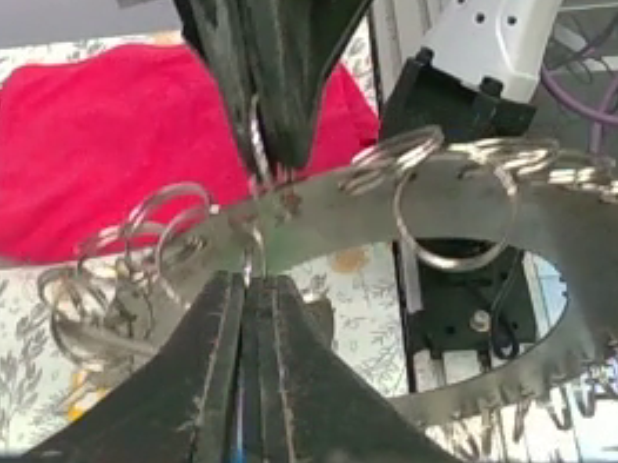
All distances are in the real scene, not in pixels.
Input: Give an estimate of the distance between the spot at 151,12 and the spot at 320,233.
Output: 0.760 metres
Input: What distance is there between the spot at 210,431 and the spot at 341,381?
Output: 0.019 metres
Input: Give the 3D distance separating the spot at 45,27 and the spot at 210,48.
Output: 0.779 metres
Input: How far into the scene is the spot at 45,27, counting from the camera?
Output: 0.891 metres
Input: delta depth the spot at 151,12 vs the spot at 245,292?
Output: 0.756 metres
